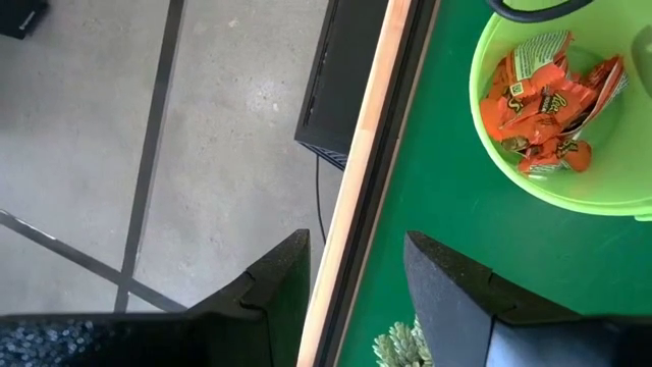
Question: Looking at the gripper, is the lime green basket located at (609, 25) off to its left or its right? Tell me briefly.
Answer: From what I can see, right.

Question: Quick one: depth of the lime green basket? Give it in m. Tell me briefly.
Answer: The lime green basket sits about 0.234 m away.

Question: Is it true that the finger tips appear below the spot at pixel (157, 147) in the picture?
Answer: Yes.

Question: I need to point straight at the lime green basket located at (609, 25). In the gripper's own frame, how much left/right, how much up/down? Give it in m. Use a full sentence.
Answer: It's 0.190 m right and 0.084 m up in the gripper's frame.

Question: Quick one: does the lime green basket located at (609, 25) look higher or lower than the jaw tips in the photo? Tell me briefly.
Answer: The lime green basket located at (609, 25) is higher in the photo.

